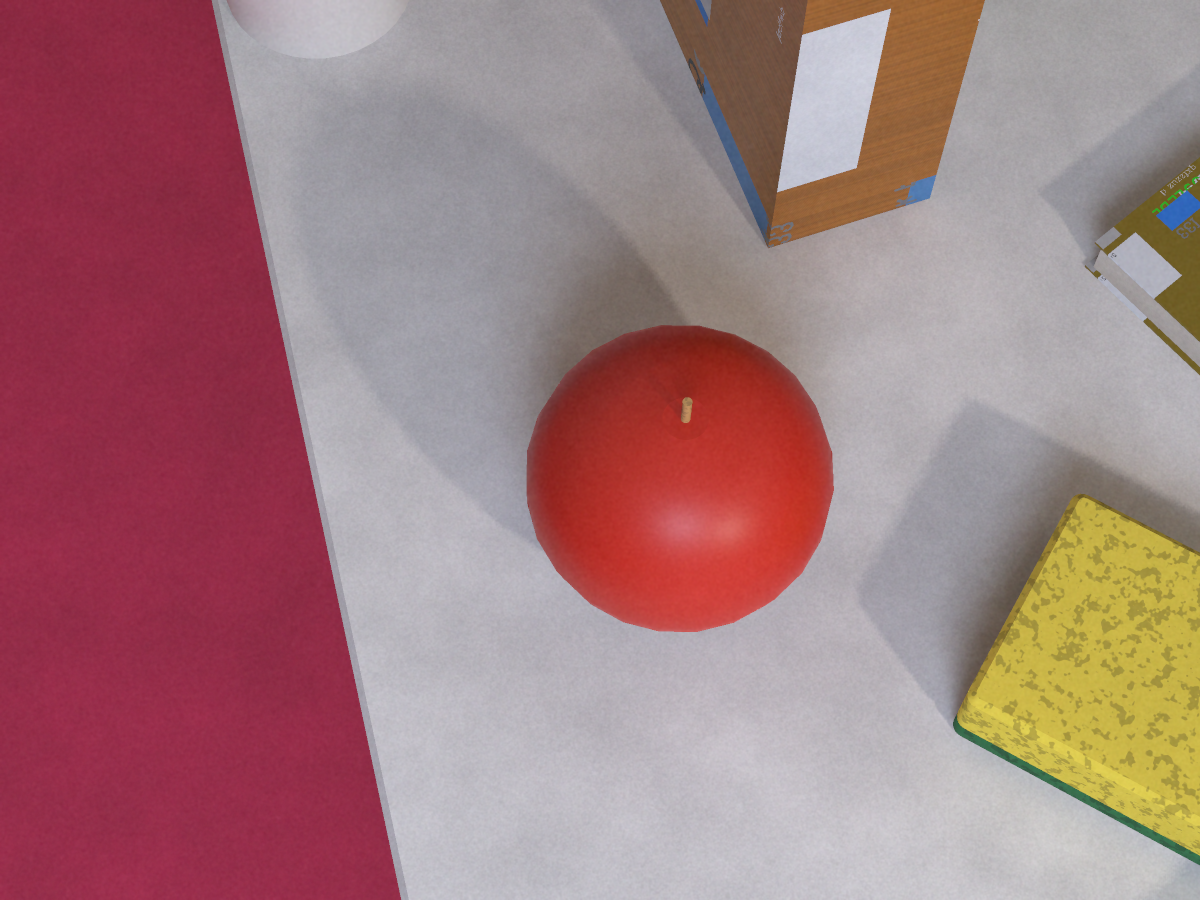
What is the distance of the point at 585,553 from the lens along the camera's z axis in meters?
0.61

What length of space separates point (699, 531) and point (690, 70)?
0.20 meters

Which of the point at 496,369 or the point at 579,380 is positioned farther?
the point at 496,369

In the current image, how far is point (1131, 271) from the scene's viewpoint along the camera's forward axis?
2.270ft

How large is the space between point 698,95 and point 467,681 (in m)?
0.20

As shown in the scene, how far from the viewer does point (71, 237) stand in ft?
4.58

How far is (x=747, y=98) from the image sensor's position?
679 millimetres

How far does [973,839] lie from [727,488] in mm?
124

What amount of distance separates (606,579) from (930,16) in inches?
6.74

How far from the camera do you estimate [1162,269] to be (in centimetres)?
69.2

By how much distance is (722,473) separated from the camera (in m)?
0.60

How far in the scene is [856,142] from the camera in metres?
0.67

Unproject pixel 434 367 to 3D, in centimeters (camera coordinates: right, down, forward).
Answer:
(-4.9, -2.4, 69.3)

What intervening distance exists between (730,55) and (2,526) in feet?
2.48

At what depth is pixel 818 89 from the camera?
0.64 meters

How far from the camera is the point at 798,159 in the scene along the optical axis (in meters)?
0.67

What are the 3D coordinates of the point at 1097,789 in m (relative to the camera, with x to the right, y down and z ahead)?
(0.133, 0.091, 0.628)

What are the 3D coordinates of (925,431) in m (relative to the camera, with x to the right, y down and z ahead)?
(0.095, -0.005, 0.687)

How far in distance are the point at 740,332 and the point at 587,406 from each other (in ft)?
0.33

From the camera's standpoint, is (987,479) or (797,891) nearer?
(797,891)

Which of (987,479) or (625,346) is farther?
(987,479)
